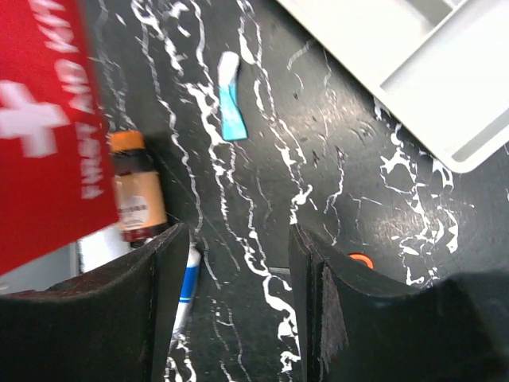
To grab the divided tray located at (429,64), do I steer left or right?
right
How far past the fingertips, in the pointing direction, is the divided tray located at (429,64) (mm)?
145
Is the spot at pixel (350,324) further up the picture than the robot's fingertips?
no
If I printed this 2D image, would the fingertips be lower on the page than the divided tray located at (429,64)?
yes
